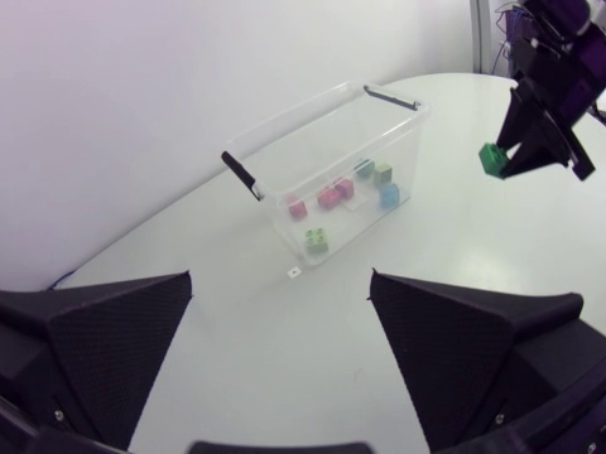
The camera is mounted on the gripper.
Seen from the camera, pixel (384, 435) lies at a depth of 0.258 m.
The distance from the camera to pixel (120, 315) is 0.058 m.
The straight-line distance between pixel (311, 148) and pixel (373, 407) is 0.419 m.
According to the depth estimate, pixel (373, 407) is 0.285 m from the camera.
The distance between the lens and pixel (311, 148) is 0.494 m.
